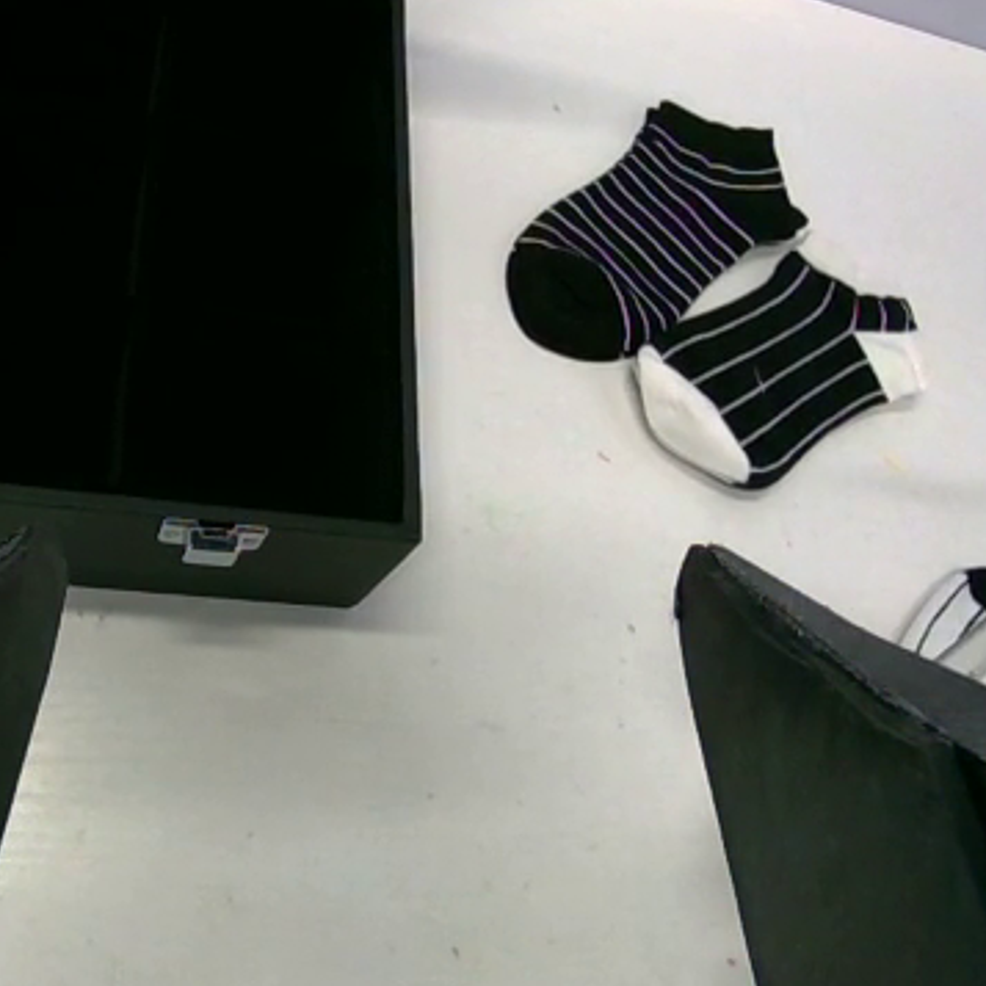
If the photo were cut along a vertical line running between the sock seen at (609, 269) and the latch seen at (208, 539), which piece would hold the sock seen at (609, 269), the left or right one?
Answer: Right
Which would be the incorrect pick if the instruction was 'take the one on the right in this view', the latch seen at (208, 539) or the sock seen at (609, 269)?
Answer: The latch
